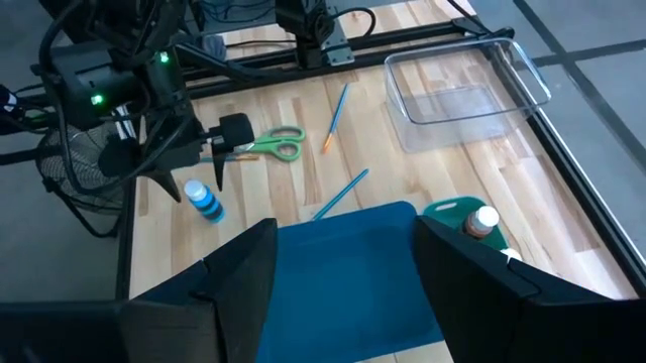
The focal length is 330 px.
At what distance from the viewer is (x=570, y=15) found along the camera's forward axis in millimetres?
2013

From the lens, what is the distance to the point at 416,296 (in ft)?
1.555

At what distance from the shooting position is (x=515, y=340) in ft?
0.198

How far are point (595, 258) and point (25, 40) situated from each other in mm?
2988

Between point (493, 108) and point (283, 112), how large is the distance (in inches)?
15.96

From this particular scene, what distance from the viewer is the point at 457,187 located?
55.5 cm

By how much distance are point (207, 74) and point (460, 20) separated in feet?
1.834

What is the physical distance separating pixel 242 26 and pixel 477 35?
5.115 ft

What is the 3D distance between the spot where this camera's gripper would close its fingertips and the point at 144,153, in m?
0.350

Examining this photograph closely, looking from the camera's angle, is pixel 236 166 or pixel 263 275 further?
pixel 236 166

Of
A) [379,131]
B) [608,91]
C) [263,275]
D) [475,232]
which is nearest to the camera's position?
[263,275]

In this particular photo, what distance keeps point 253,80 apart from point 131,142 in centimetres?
31.4

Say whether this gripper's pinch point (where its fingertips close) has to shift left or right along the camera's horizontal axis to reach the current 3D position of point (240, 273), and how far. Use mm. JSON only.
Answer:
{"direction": "left", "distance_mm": 28}

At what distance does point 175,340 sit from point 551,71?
227.7 cm

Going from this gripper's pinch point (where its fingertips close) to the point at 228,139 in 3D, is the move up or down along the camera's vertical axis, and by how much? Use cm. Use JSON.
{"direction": "up", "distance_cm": 6.9}

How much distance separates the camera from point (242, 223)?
21.23 inches

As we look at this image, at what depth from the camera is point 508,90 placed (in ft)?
2.111

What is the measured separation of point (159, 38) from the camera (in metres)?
0.328

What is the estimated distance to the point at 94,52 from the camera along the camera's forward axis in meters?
0.310

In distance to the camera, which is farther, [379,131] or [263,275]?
[379,131]

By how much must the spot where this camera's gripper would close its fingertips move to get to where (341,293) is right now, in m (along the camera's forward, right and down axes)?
(0.372, 0.020, 0.150)

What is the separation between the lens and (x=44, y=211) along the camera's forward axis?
1500mm

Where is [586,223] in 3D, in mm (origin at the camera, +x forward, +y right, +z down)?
(515, 422, 70)

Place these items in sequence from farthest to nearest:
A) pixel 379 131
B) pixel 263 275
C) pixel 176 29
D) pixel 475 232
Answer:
pixel 379 131 > pixel 475 232 > pixel 176 29 > pixel 263 275

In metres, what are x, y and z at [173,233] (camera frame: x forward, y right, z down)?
(0.535, -0.240, 0.089)

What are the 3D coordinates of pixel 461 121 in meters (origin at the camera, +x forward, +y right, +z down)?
(0.504, 0.217, -0.088)

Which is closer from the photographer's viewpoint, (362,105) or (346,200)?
(346,200)
